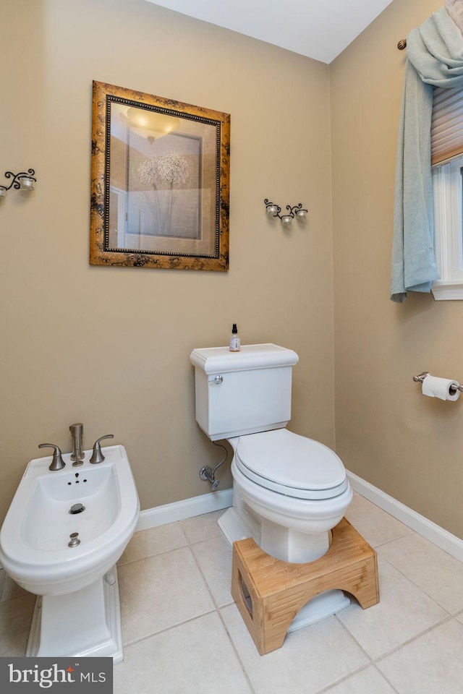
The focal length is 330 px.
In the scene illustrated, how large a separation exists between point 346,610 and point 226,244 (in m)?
1.60

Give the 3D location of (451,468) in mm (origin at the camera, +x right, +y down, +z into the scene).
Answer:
(938, 516, 1386)

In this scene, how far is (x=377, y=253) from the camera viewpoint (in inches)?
66.1

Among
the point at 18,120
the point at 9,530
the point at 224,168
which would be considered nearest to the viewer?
the point at 9,530

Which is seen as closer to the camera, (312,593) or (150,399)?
(312,593)

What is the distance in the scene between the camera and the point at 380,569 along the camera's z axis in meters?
1.32

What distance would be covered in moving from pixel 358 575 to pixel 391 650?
0.20 metres

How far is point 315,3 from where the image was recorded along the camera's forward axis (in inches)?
60.8

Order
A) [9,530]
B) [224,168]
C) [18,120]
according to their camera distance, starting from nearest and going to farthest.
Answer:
[9,530] < [18,120] < [224,168]

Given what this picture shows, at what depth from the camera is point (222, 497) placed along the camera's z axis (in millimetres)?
1739

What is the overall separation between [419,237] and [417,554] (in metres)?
1.34

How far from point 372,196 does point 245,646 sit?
197cm

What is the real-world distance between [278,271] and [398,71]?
104 cm

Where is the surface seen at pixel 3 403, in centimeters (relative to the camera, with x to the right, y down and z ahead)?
(-94, 23, 134)

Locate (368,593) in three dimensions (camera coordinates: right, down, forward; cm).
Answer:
(49, 88, 116)

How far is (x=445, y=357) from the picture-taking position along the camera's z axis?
139cm

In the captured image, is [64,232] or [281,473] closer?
[281,473]

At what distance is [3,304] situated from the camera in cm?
133

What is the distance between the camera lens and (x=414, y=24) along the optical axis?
1431 mm

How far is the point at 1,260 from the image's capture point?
131 centimetres

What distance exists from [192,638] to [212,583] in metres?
0.22

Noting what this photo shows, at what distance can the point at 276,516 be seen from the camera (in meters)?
1.07

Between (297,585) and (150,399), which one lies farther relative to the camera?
(150,399)
